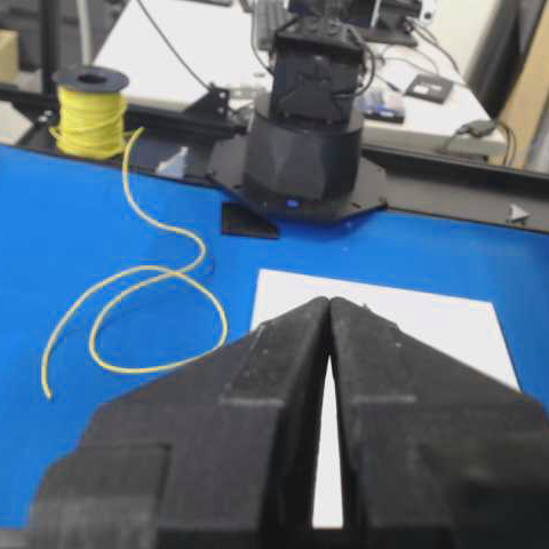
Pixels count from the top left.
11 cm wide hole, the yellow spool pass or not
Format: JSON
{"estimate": true}

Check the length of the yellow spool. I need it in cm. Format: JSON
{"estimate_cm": 10.2}

